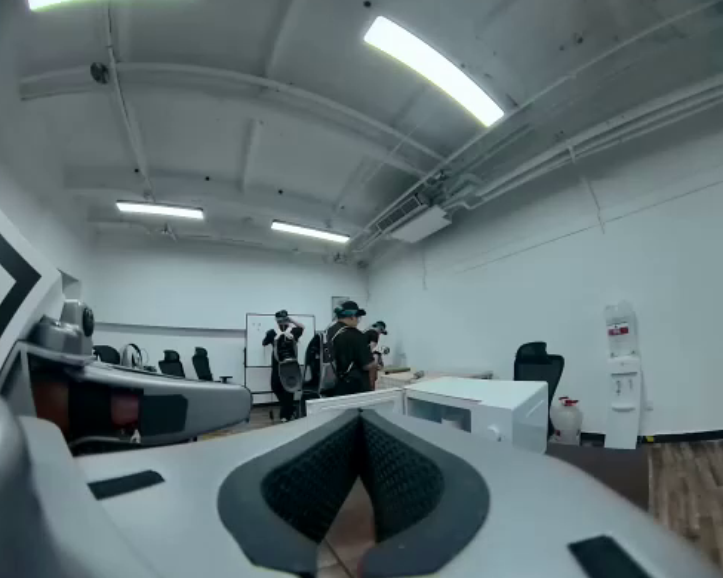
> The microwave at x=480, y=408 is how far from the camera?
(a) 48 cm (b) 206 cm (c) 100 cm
a
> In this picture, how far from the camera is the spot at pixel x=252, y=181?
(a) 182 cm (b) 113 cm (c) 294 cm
c
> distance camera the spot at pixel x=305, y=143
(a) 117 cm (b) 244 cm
b
